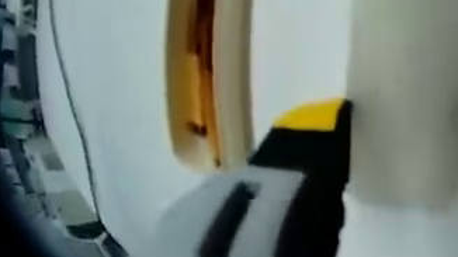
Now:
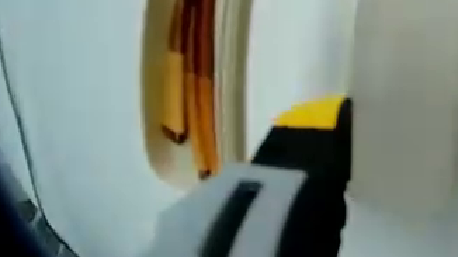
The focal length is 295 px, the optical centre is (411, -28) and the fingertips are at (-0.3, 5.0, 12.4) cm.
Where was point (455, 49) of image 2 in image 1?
[452, 51]
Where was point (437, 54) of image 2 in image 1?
[434, 55]
